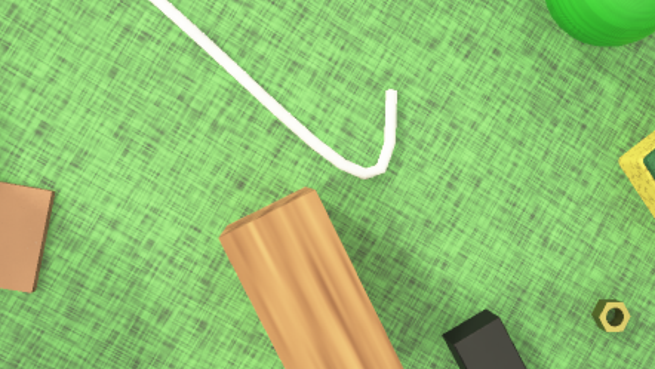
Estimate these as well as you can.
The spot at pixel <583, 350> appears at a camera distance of 0.33 meters.
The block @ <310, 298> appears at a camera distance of 0.25 meters.
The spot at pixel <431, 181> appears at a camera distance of 0.32 meters.
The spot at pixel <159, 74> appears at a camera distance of 0.31 meters.
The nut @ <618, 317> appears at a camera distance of 0.33 meters.
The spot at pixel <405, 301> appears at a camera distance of 0.32 meters.
